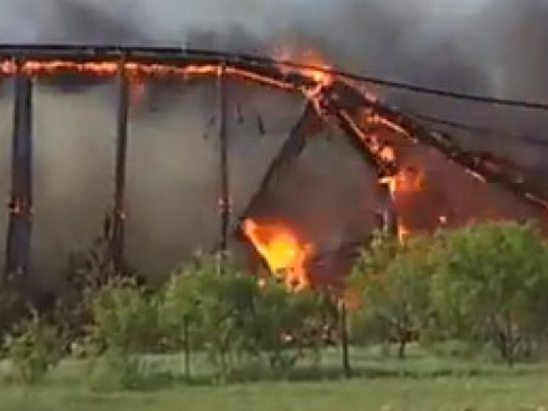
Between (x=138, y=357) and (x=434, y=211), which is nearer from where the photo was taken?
(x=138, y=357)

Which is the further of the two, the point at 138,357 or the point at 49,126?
the point at 49,126

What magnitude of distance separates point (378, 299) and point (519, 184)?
17602 mm

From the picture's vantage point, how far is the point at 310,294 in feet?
135

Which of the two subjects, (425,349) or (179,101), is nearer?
(425,349)

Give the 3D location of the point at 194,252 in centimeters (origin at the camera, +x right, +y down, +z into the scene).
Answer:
(-272, 160, 5512)

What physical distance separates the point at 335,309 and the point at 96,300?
251 inches

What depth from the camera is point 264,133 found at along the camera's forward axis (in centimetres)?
5967

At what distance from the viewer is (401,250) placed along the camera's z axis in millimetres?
48272

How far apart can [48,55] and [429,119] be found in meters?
15.3

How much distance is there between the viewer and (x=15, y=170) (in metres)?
55.7

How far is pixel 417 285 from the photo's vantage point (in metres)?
44.5

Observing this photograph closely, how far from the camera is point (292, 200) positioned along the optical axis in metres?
60.3

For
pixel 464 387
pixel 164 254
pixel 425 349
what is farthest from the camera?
pixel 164 254

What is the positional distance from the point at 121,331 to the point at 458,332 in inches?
399

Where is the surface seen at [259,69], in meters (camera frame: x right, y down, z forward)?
(-0.51, -5.00, 58.66)

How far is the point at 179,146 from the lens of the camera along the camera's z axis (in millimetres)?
57780

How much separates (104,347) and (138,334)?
1238 mm

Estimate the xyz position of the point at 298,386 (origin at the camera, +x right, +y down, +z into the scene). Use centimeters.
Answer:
(50, 374, 3320)

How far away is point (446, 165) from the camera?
61.7m

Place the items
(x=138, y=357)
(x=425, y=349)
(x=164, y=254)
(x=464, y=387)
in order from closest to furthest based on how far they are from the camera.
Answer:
1. (x=464, y=387)
2. (x=138, y=357)
3. (x=425, y=349)
4. (x=164, y=254)

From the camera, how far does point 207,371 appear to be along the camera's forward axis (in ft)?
124

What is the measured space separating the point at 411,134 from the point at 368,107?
1.99m
